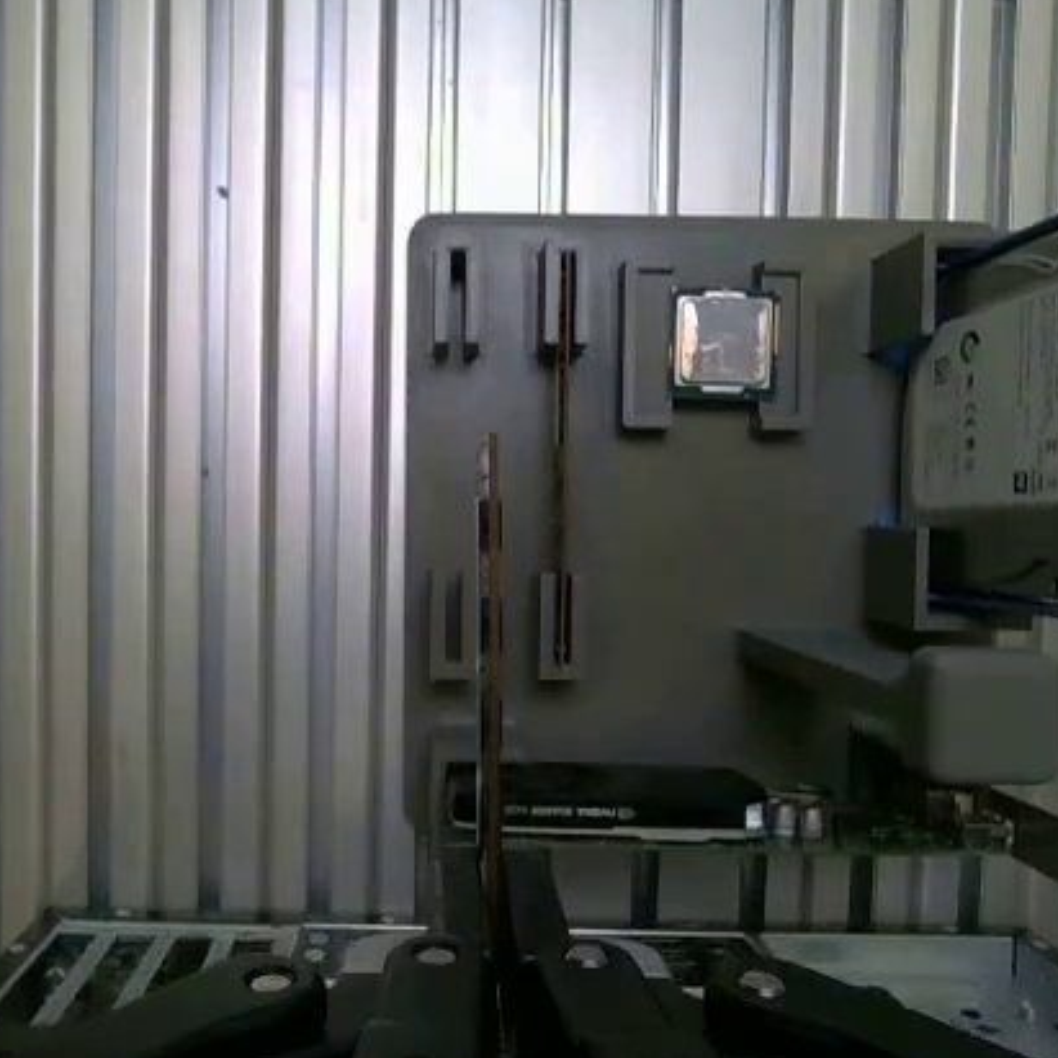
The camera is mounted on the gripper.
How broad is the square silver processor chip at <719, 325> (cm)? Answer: Maybe 3.4 cm.
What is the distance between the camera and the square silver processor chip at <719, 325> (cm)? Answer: Somewhere near 33.7 cm.
